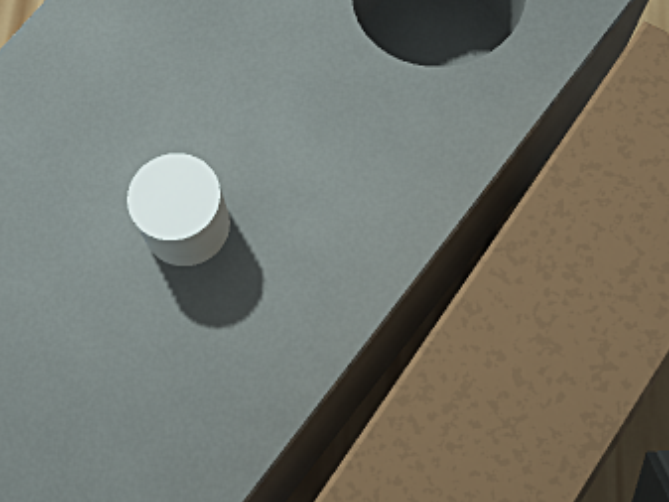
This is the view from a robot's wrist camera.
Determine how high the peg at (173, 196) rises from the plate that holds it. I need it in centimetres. Roughly 1.2 centimeters
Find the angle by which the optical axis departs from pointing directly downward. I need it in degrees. Roughly 20°
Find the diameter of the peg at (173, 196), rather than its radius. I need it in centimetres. Roughly 1.5 centimeters
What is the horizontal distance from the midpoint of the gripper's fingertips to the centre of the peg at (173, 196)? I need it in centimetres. Roughly 5.2 centimeters
